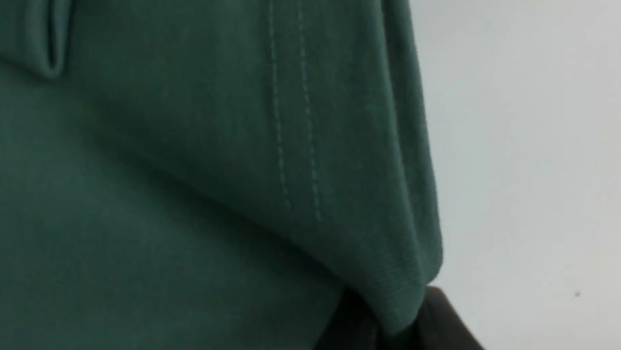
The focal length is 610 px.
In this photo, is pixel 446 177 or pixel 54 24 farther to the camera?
pixel 446 177

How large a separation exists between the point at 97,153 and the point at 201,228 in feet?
0.108

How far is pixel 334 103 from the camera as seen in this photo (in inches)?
5.84

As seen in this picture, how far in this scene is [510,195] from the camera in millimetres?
200

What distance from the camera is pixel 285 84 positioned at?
0.494 feet

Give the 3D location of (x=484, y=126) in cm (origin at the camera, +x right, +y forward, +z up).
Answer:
(5.6, 19.2, 1.5)

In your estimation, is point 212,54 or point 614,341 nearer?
point 212,54

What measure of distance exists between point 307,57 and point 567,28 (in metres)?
0.087

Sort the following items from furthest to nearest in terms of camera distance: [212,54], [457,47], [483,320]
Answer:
[483,320], [457,47], [212,54]

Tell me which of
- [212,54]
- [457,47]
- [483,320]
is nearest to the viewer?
[212,54]

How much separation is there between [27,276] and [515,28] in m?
0.158

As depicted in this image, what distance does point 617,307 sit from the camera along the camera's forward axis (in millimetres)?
213

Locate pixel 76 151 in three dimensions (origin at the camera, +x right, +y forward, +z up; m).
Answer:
(-0.060, 0.167, 0.006)

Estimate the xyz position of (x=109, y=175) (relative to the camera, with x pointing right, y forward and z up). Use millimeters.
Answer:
(-52, 168, 0)

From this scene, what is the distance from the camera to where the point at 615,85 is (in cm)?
18.6

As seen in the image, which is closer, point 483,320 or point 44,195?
point 44,195

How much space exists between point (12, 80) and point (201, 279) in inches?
2.79

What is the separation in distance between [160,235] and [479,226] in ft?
0.337

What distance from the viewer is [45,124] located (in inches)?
6.58

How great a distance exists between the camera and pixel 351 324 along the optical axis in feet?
0.321

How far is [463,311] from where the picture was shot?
8.50 inches

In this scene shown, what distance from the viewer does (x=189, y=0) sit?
156 mm

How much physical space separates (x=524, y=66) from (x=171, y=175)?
4.31 inches
